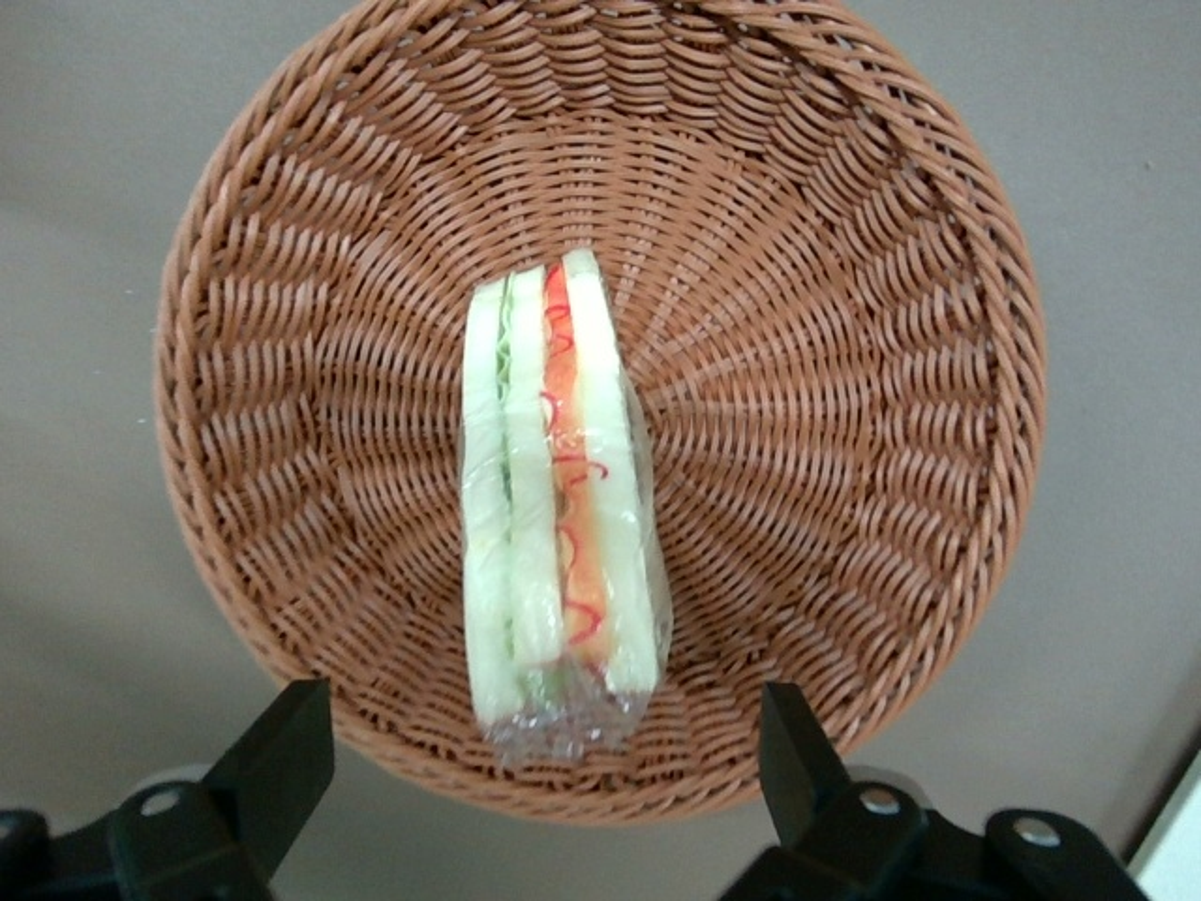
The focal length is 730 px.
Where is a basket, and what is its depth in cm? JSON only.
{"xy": [864, 376], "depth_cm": 26.8}
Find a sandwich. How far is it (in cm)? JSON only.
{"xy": [560, 517], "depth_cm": 19.5}
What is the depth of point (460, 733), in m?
0.28
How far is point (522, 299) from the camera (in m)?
0.24
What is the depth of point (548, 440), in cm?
20.6
